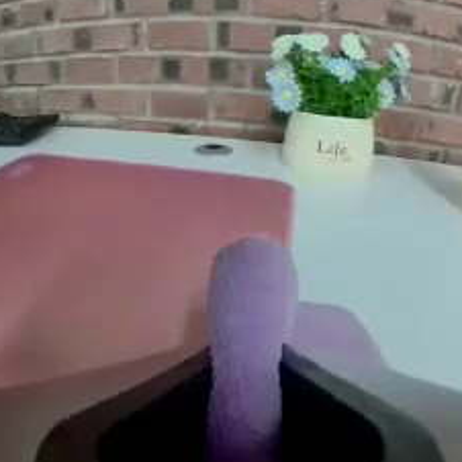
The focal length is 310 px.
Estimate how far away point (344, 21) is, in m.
0.442
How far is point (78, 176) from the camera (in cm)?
35.4
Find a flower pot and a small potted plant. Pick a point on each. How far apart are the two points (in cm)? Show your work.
Flower pot: at (328, 148), depth: about 38.2 cm
Small potted plant: at (334, 97), depth: about 36.5 cm
Offset in the image plane: about 6.2 cm
Depth offset = 38.2 - 36.5 = 1.7 cm
Total distance = sqrt(offset in the image plane^2 + depth offset^2) = sqrt(6.2^2 + 1.7^2) = 6.4 cm
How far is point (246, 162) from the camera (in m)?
0.428
